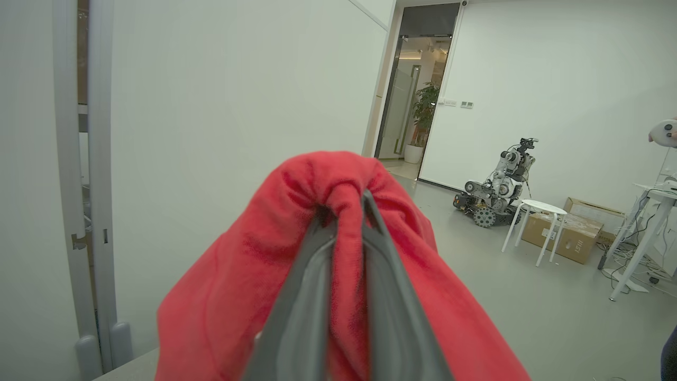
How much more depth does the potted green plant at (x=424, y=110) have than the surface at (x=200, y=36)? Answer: 14.2ft.
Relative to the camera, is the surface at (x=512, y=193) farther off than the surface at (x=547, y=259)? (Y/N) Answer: Y.
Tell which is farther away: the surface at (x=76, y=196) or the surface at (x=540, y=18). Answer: The surface at (x=540, y=18).
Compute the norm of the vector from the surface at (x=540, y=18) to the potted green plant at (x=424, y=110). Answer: 7.0ft.
